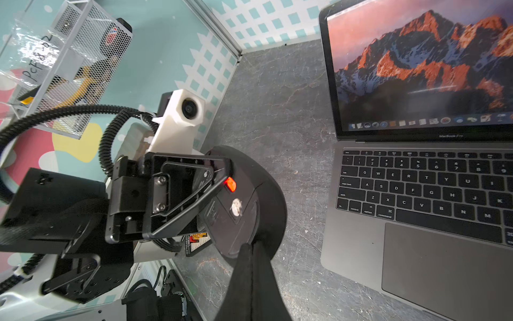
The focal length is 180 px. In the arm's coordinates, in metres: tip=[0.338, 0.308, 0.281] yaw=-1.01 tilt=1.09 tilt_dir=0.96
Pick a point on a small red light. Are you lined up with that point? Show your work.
Small red light: at (230, 183)
Spot straight below the gripper: (354, 259)
Error right in the image: about -0.018 m
Error up in the image: about 0.042 m
Image right, in the arm's axes = (cos(yaw), sin(yaw)) = (cos(-1.01), sin(-1.01)) = (0.532, -0.847)
Image up, in the arm's axes = (-sin(yaw), cos(yaw)) = (0.847, 0.532)
Move = error right * image right + error up * image up = -0.018 * (0.532, -0.847) + 0.042 * (0.847, 0.532) = (0.026, 0.038) m
Target = tip + move = (0.338, 0.308) + (0.026, 0.038) = (0.364, 0.346) m
Distance to move = sqrt(0.026^2 + 0.038^2) = 0.046 m
Lined up (within 0.02 m)? 0.046 >= 0.02, so no
